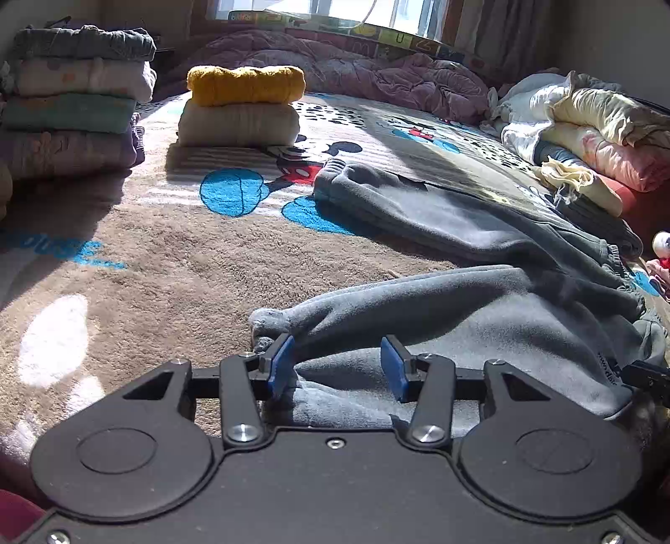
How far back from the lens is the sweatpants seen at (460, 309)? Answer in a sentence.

In this image, the depth of the sweatpants seen at (460, 309) is roughly 7.7 in.

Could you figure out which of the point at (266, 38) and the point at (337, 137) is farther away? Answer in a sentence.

Looking at the point at (266, 38) and the point at (337, 137), the one further back is the point at (266, 38).

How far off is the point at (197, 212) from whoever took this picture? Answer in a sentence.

Along the camera's viewing axis, the point at (197, 212) is 10.8 in out.

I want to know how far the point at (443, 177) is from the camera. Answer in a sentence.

Looking through the camera, the point at (443, 177) is about 19.4 in away.

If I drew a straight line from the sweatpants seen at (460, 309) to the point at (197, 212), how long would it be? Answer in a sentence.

A string stretched from the sweatpants seen at (460, 309) to the point at (197, 212) would measure 9.6 in.

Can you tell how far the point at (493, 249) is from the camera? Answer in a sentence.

The camera sees the point at (493, 249) at a depth of 10.9 in.

